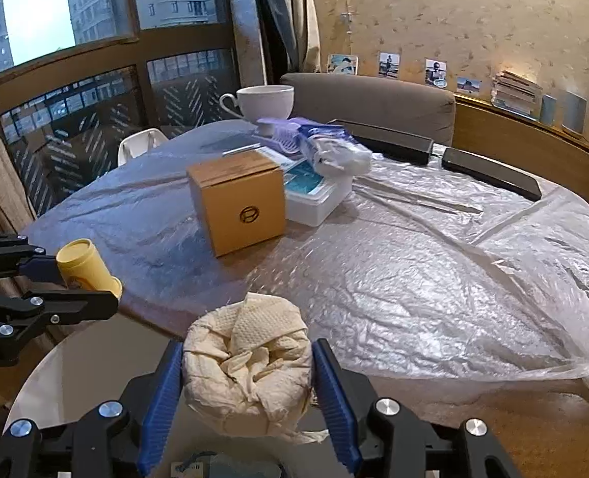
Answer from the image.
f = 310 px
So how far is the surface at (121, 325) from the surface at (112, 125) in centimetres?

128.2

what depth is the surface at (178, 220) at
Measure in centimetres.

26.6

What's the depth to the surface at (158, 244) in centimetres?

23.8

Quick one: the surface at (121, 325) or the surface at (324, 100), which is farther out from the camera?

surface at (324, 100)

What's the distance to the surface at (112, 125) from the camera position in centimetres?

116.1

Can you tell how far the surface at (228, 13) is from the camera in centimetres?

144.2

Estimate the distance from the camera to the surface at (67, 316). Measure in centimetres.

12.5

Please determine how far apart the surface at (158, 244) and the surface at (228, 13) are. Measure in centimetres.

179.6

